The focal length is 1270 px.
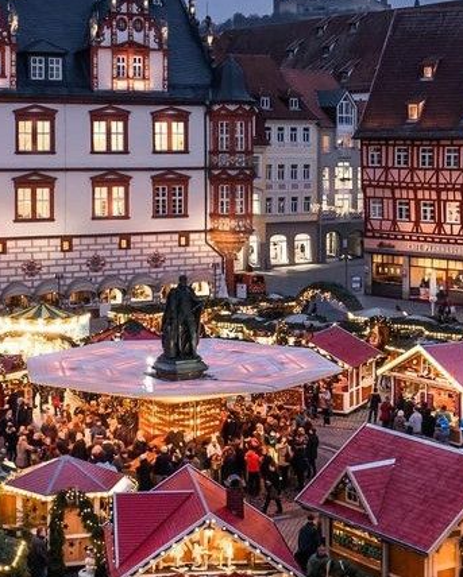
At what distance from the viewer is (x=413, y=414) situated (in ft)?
104

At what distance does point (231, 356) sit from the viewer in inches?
1417

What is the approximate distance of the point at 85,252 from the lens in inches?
2099

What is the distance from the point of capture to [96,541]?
21.8 meters

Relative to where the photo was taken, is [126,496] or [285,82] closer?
[126,496]

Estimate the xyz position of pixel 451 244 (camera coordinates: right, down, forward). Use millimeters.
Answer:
(10002, -1992, 58338)

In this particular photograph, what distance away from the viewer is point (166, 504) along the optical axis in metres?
20.0

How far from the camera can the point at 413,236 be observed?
6031 centimetres

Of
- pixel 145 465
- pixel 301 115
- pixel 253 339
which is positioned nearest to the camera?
pixel 145 465

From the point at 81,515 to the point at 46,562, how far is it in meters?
1.12

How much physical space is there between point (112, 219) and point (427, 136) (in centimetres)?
1530

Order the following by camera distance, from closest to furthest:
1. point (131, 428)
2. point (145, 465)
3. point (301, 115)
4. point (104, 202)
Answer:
point (145, 465)
point (131, 428)
point (104, 202)
point (301, 115)

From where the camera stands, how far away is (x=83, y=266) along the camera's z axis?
53.1 meters

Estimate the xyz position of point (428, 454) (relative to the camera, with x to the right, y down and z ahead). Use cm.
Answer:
(336, 285, 2181)

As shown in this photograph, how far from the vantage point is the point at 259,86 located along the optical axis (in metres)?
68.2

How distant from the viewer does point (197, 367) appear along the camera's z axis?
1285 inches

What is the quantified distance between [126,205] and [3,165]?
580 cm

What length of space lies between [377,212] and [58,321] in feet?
86.2

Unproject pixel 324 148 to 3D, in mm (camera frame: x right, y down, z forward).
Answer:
(5133, -7719, 70540)

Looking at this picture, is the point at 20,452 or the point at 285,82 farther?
the point at 285,82

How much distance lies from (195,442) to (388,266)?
32.8m

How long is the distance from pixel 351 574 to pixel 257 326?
74.1ft

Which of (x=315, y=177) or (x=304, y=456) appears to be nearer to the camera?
(x=304, y=456)
